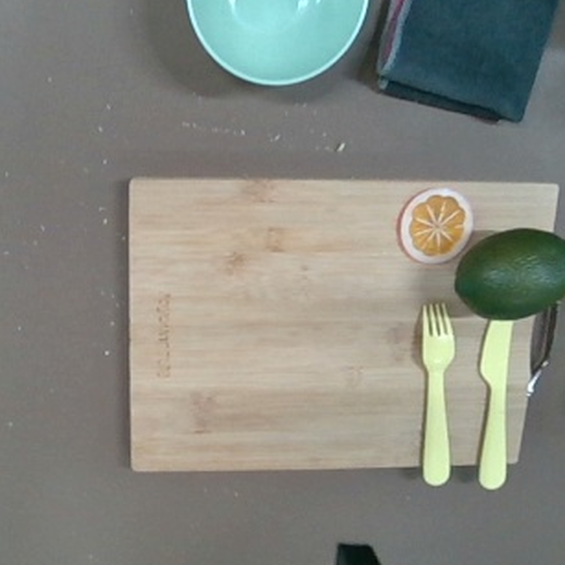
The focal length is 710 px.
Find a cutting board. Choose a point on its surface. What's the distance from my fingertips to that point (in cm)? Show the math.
Where the fingertips would meet: pixel (132, 560), depth ≈ 16.4 cm
Cutting board: pixel (278, 293), depth ≈ 55.0 cm
Ahead = object depth - fingertip depth = 55.0 - 16.4 = 38.6 cm
Right of the fingertips ≈ 8.8 cm
Down from the fingertips ≈ -6.6 cm
Total distance = √(ahead² + right² + down²) = √(38.6² + 8.8² + (-6.6)²) = 40.1 cm
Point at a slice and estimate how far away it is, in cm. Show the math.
Pixel: (438, 216)
Edge pixels: (436, 188), (436, 262)
Apparent size = 262 - 188 = 74 px
Physical size ≈ 5.6 cm
Distance = focal length × physical size / apparent size = 710 × 5.6 / 74 = 53.7 cm
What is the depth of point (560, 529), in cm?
63.7
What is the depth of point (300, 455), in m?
0.588
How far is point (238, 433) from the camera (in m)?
0.580
